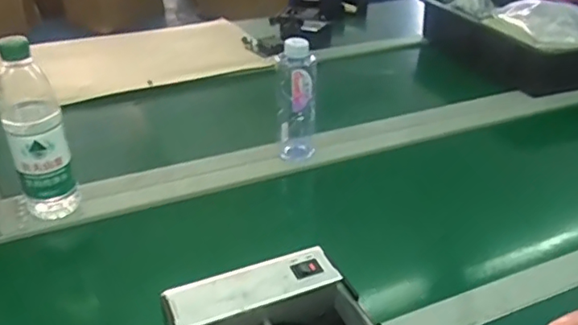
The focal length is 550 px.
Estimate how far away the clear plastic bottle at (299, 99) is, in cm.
79.1
